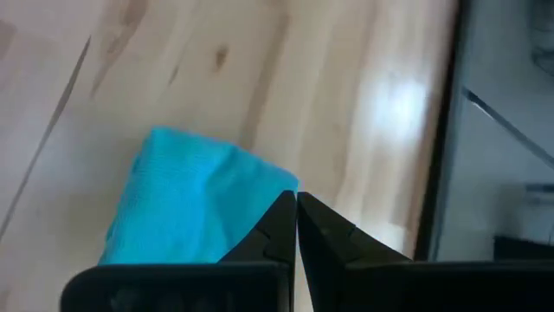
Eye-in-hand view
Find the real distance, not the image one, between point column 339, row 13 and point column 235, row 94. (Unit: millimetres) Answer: 149 millimetres.
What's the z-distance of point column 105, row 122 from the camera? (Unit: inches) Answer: 7.2 inches.
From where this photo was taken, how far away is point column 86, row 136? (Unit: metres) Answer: 0.178 metres.
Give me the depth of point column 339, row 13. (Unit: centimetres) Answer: 28.7 centimetres.
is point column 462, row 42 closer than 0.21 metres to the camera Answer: No.
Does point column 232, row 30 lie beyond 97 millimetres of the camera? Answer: Yes.
